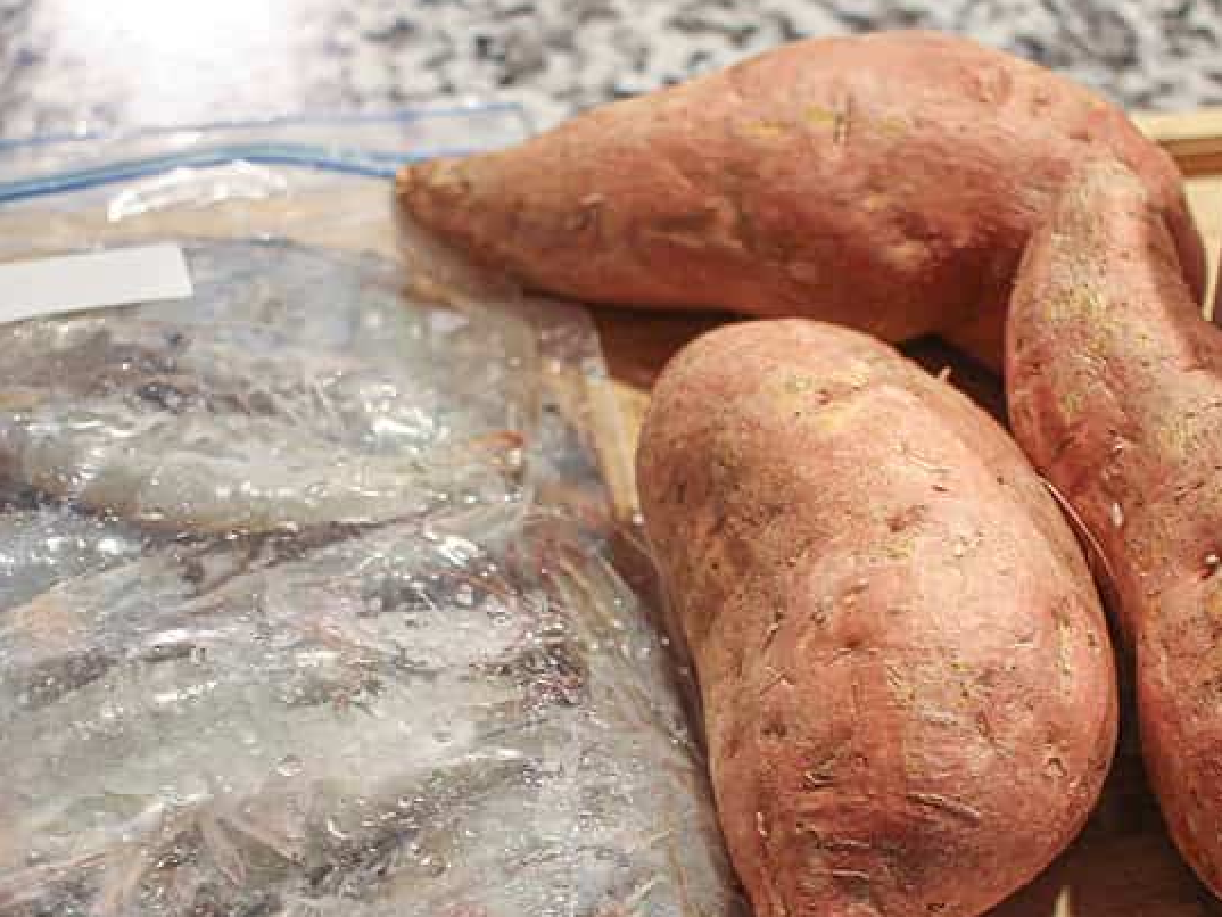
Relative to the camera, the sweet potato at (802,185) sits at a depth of sixty-two centimetres.
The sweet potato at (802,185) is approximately five centimetres in width.
